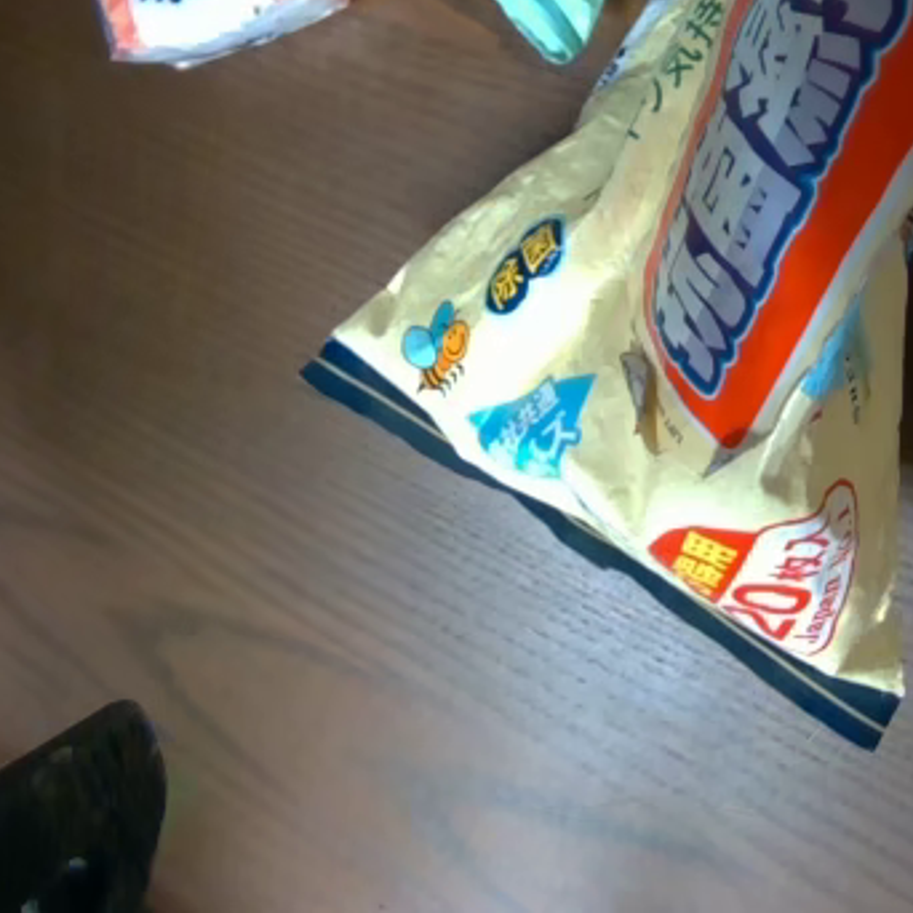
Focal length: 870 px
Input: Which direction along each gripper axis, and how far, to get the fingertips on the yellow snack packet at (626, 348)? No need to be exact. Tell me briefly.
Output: Go 8 millimeters right, 26 millimeters up and 59 millimeters forward.
